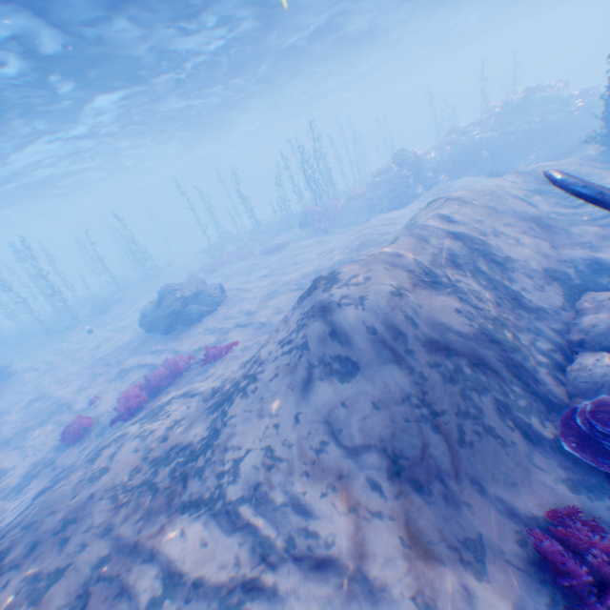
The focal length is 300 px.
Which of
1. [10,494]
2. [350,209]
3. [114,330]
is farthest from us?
[350,209]

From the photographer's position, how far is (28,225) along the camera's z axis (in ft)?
182

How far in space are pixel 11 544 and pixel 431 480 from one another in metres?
6.63

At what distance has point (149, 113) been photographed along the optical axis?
23484 millimetres

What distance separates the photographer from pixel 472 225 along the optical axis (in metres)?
7.43

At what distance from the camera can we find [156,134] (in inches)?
1184

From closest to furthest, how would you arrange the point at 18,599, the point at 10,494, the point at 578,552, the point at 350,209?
the point at 578,552, the point at 18,599, the point at 10,494, the point at 350,209

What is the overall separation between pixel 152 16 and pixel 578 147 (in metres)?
19.7

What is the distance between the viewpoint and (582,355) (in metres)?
5.46

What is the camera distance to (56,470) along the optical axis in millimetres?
9008

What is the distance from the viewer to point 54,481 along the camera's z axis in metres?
7.71

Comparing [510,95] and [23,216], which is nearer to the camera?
[510,95]

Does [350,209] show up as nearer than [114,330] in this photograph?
No

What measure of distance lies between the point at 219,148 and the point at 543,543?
204 feet

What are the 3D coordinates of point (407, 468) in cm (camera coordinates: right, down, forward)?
(140, 223, 416)

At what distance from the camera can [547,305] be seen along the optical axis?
248 inches

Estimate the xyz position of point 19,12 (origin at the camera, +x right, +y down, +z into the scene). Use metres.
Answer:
(-9.20, -9.41, 9.83)

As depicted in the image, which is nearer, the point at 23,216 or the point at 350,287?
the point at 350,287

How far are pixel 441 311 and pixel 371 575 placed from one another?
12.7ft

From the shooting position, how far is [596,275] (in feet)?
22.2

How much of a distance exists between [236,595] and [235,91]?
32213 mm

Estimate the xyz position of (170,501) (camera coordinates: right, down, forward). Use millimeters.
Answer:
(-2088, 3048, 4723)

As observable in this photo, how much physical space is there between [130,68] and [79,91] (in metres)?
3.07
